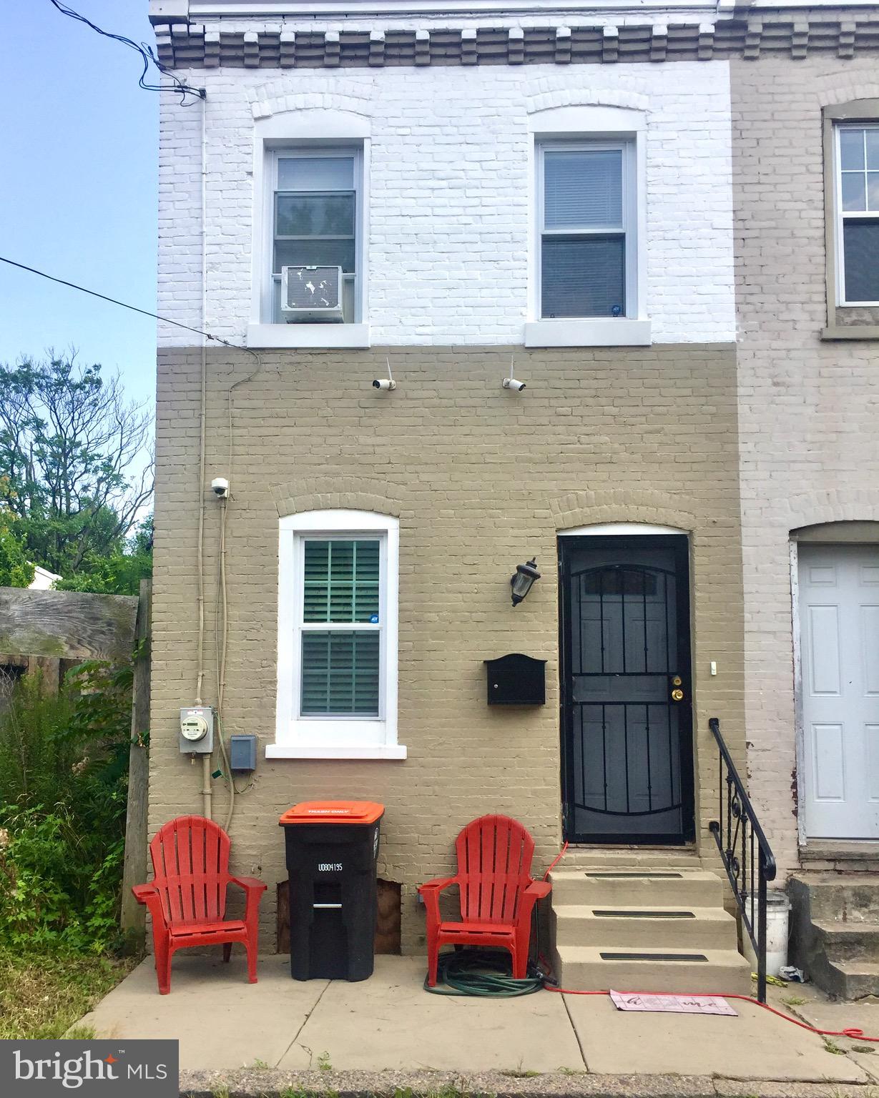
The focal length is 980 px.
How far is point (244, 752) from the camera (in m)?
6.953
